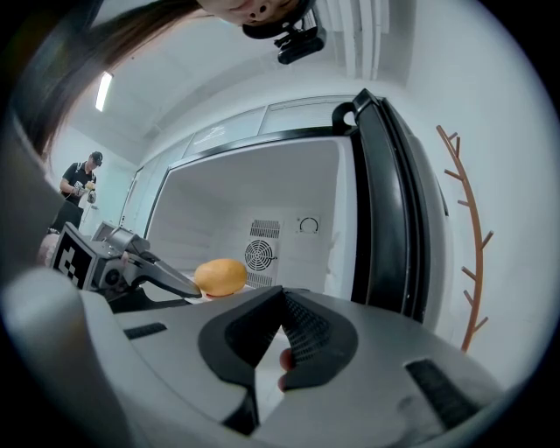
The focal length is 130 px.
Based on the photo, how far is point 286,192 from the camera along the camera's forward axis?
0.876ft

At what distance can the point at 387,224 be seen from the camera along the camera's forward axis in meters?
0.069

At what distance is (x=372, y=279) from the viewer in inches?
2.81

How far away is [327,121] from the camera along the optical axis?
2.552 ft

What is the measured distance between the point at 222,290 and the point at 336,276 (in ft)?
0.492

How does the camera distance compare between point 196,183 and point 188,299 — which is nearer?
point 188,299

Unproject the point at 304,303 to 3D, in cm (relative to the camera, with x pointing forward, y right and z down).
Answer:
(7.7, 1.6, 5.3)

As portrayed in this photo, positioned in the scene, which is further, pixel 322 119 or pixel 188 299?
pixel 322 119

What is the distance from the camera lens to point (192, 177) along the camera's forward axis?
0.247 metres

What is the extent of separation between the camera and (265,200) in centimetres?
33.0

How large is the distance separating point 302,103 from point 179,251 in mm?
1337

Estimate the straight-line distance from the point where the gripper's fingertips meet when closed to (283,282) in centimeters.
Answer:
21.3

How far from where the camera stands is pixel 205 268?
16.4cm

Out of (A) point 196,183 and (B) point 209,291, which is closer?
(B) point 209,291

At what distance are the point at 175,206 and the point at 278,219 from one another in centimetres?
26.0

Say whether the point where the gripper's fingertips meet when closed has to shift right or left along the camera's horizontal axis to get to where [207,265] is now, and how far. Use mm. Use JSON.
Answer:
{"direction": "left", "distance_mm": 95}

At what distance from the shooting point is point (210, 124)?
4.193 feet

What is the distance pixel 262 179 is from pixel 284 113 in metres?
1.094

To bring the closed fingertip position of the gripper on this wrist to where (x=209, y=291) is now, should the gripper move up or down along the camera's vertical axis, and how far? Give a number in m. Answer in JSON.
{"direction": "down", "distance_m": 0.044}

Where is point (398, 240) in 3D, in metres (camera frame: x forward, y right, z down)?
(0.061, 0.068, 0.011)

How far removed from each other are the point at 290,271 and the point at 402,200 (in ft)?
0.910

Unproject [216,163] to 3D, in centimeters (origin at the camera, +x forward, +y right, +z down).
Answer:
(20.0, -10.8, -9.9)

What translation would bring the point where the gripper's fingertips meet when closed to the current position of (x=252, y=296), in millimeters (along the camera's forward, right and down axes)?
(-21, -13, 0)

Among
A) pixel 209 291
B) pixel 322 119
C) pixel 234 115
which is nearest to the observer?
pixel 209 291

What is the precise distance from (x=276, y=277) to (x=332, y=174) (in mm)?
257

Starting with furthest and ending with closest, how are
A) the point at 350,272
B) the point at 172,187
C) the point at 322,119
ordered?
the point at 322,119 > the point at 172,187 > the point at 350,272

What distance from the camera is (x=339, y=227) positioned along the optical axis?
125mm
